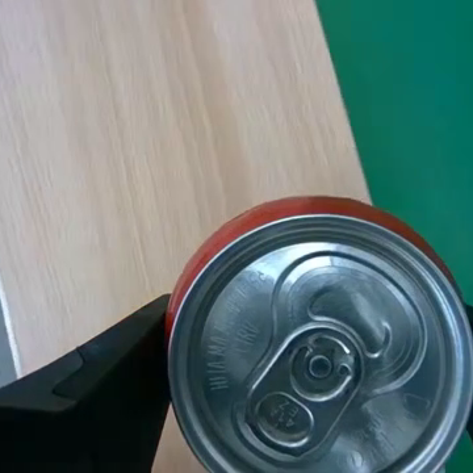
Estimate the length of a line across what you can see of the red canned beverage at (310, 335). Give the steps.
Physical span ~ 5.6 cm
Edge pixels: (168, 335), (469, 335)
Span in pixels = 469 - 168 = 301 px
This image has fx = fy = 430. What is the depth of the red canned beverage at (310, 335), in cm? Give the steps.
Distance = focal length * physical span / span in pixels = 430 * 5.6 / 301 = 8.0 cm
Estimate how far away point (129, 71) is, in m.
0.215
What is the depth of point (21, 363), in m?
0.219
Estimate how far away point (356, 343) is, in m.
0.079
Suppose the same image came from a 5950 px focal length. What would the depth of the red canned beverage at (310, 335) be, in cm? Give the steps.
Distance = focal length * physical span / span in pixels = 5950 * 5.6 / 301 = 110.7 cm
